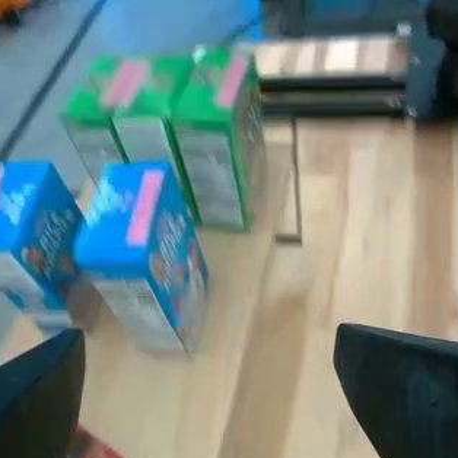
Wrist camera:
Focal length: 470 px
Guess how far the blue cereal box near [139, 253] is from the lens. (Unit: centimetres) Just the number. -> 25.4
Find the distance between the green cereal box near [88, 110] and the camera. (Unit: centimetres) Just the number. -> 34.7
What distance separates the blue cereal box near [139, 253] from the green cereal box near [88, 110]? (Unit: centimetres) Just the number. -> 14.9
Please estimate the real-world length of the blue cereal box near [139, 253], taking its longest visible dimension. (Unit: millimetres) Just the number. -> 131
